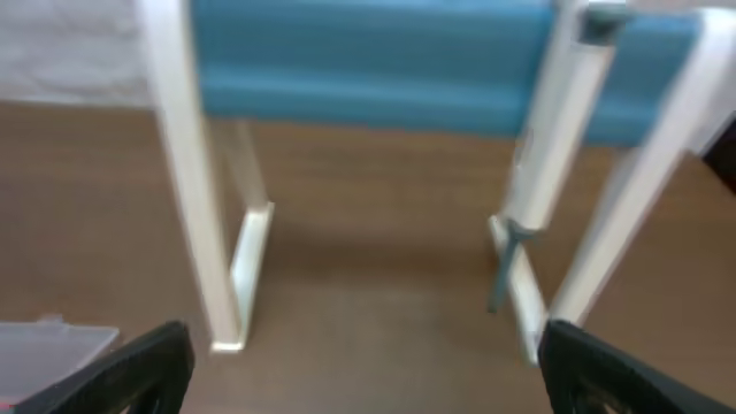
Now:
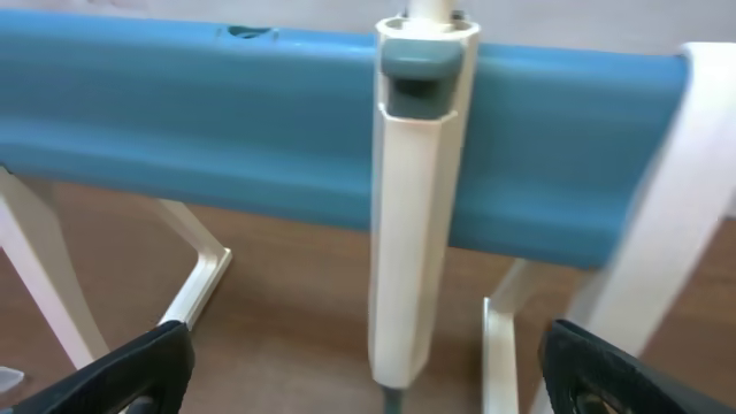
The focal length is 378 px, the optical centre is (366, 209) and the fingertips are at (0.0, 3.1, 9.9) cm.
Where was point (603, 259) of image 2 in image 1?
[638, 139]
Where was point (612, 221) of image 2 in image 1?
[648, 115]
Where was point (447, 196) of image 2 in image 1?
[596, 94]
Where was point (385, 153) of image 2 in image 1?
[578, 64]
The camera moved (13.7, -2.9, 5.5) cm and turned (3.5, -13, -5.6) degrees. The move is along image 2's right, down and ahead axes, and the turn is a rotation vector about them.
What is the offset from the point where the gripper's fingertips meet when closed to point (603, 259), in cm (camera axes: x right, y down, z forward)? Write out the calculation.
Match in image 1: (638, 139)
Lens distortion: small
Corrected for the turn = (638, 139) rotated by (-3.5, 13, 5.6) degrees = (800, 187)
Disparity in x = 800 - 603 = 197 px
Pixels from centre = 800 - 366 = 434 px
Depth = (focal length * move right - pixels from centre * move ahead) / disparity = (378 * 13.7 - 434 * 5.5) / 197 = (5178.6 - 2387) / 197 = 2791.6 / 197 = 14.2 cm
Right of the camera = (x - centre x) * depth / focal length = (603 - 366) * 14.2 / 378 = 8.9 cm
Down from the camera = (y - centre y) * depth / focal length = (259 - 209) * 14.2 / 378 = 1.9 cm
Offset = (right, down, depth) - fingertips = (8.9, 1.9, 14.2) - (0.0, 3.1, 9.9) = (8.9, -1.2, 4.3) cm
Between the fingers? no
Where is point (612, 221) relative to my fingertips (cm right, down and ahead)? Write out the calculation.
Match in image 1: (648, 115)
Lens distortion: small
Corrected for the turn = (648, 115) rotated by (-3.5, 13, 5.6) degrees = (816, 159)
Disparity in x = 816 - 612 = 204 px
Pixels from centre = 816 - 366 = 450 px
Depth = (focal length * move right - pixels from centre * move ahead) / disparity = (378 * 13.7 - 450 * 5.5) / 204 = (5178.6 - 2475) / 204 = 2703.6 / 204 = 13.3 cm
Right of the camera = (x - centre x) * depth / focal length = (612 - 366) * 13.3 / 378 = 8.7 cm
Down from the camera = (y - centre y) * depth / focal length = (221 - 209) * 13.3 / 378 = 0.4 cm
Offset = (right, down, depth) - fingertips = (8.7, 0.4, 13.3) - (0.0, 3.1, 9.9) = (8.7, -2.7, 3.4) cm
Between the fingers? no
